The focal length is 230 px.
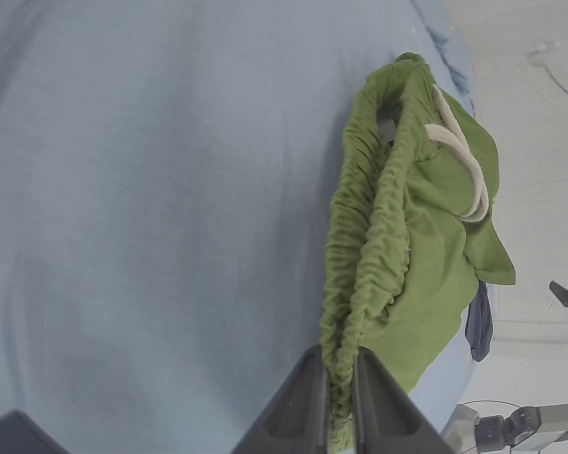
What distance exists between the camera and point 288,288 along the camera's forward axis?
10.1 cm

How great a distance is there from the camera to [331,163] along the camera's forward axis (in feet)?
0.408

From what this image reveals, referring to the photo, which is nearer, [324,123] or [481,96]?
[324,123]

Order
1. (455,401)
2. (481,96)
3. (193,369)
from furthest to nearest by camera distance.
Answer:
(481,96) > (455,401) > (193,369)

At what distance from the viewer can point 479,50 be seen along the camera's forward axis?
2.672 ft

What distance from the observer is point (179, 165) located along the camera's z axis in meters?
0.076

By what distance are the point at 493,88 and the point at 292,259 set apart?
4.467ft

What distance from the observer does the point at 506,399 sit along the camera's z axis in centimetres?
48.4

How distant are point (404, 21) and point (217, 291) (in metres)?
0.458

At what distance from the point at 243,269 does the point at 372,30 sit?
0.253 meters

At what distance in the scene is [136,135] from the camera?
67 millimetres

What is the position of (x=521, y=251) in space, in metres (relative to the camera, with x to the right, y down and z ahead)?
(0.855, 0.094, 0.579)

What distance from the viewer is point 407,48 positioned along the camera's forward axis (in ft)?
0.831

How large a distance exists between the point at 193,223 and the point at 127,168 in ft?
0.088

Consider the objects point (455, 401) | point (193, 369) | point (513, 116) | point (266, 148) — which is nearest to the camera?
point (193, 369)

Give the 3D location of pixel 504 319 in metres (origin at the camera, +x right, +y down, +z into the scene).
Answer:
(0.784, 0.351, 0.579)

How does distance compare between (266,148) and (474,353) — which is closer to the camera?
(266,148)

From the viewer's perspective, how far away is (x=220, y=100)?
0.085m

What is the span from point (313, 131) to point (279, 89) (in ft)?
0.091

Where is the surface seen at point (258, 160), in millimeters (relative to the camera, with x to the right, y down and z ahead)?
(-11, -27, 95)

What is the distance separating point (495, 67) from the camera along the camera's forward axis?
0.729 metres

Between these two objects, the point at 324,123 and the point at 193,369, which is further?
the point at 324,123

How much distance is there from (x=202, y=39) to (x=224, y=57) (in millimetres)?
12
